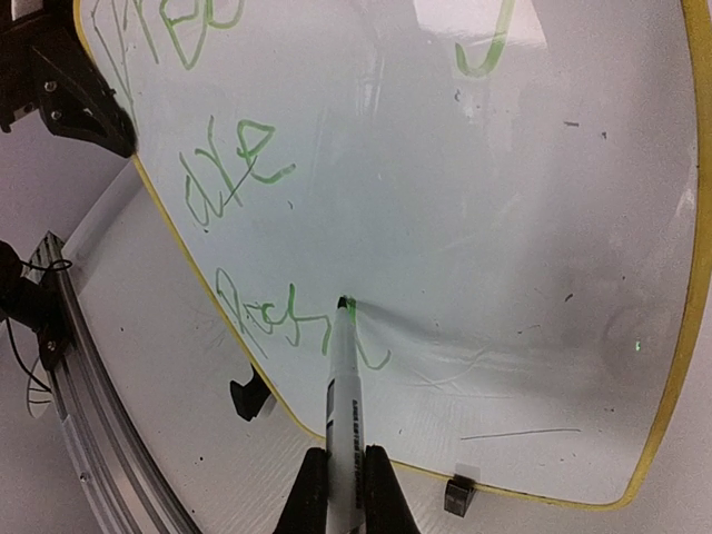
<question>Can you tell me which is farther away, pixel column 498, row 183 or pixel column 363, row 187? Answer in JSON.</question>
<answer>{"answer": "pixel column 363, row 187"}</answer>
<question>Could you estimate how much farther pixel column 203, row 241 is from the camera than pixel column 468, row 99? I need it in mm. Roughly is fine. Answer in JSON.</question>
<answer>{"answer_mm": 96}</answer>
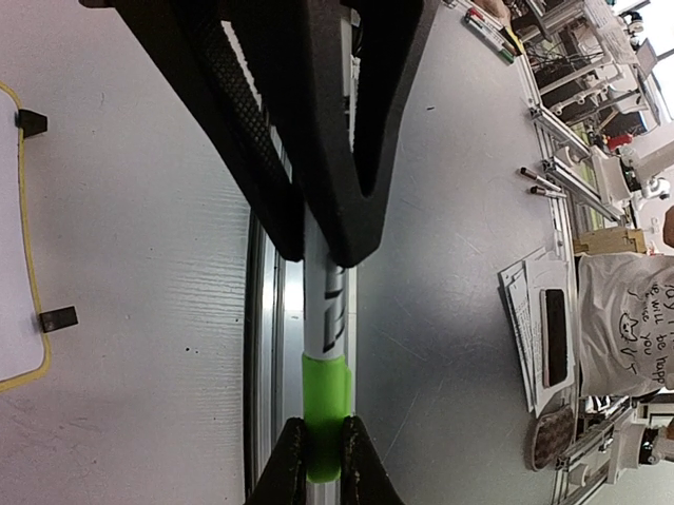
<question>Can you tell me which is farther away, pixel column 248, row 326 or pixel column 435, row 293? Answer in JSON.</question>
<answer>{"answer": "pixel column 435, row 293"}</answer>
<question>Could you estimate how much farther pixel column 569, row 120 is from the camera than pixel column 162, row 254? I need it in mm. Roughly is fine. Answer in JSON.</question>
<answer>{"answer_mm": 1806}</answer>
